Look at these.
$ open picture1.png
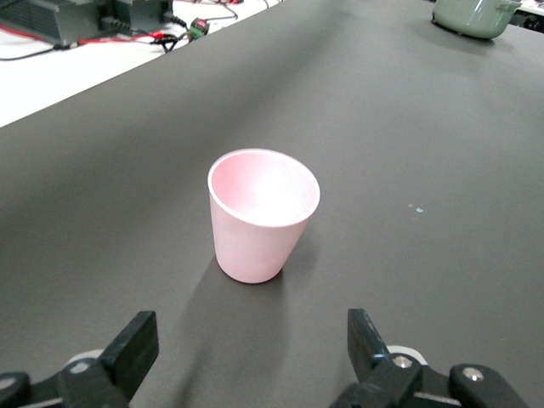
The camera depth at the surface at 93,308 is 22.4 centimetres.
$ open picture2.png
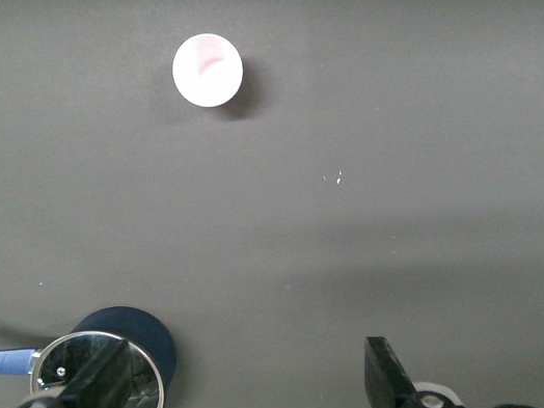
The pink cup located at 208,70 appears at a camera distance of 45.1 centimetres.
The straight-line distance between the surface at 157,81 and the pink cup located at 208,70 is 10.4 centimetres.
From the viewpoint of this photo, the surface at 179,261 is 56.6 centimetres away.
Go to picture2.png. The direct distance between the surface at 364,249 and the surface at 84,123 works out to 41.4 centimetres.
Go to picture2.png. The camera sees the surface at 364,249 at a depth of 55.8 centimetres.
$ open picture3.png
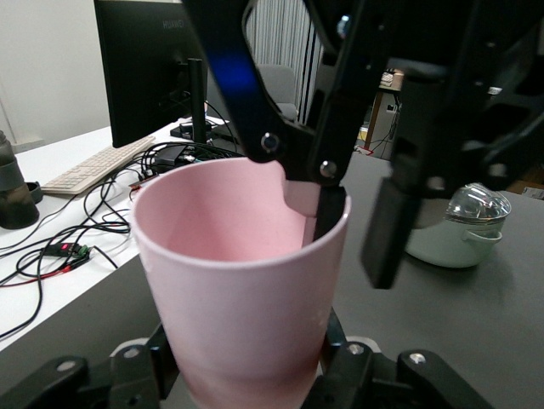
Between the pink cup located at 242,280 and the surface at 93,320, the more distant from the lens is the surface at 93,320.
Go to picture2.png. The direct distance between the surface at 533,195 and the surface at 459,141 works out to 12.9 centimetres.
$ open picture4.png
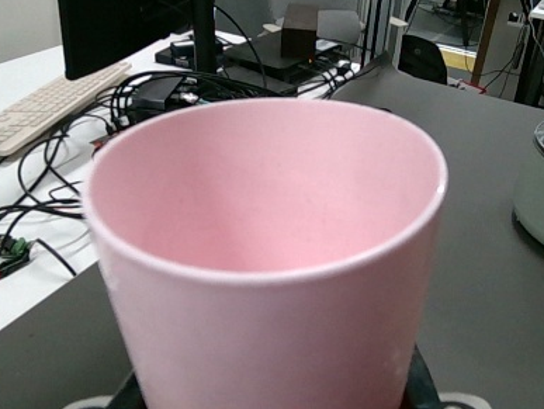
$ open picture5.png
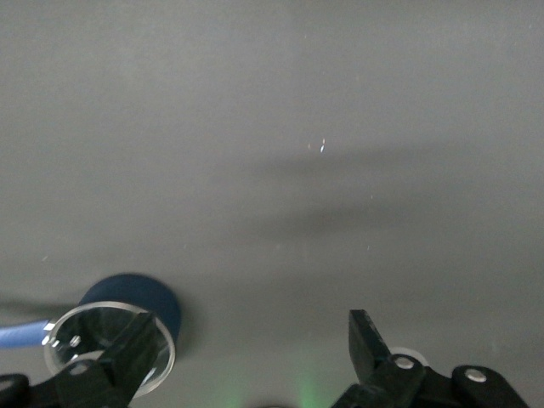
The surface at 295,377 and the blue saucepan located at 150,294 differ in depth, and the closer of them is the blue saucepan located at 150,294.
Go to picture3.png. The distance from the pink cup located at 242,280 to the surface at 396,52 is 8.3 centimetres.
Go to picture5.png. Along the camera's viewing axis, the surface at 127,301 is 45.7 centimetres out.
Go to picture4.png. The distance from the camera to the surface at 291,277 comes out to 7.7 centimetres.
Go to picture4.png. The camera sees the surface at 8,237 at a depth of 73.8 centimetres.
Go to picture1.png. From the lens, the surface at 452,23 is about 107.4 centimetres away.
